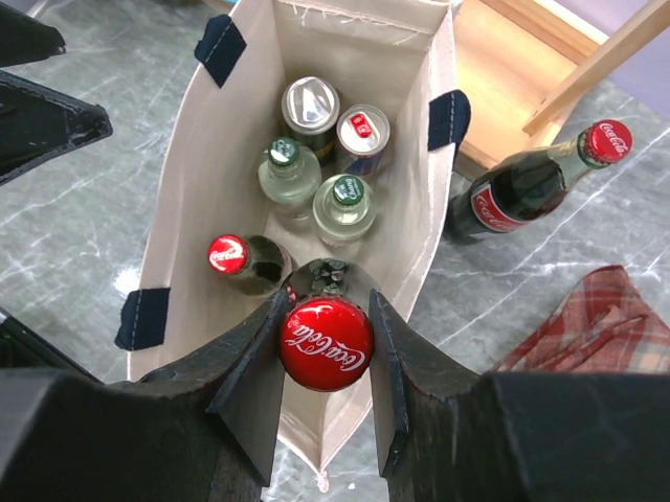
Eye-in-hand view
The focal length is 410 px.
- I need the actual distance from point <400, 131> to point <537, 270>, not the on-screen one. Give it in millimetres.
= 266
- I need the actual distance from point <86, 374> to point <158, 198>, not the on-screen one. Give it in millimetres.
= 356
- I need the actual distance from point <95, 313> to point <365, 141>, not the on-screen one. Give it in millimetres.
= 386
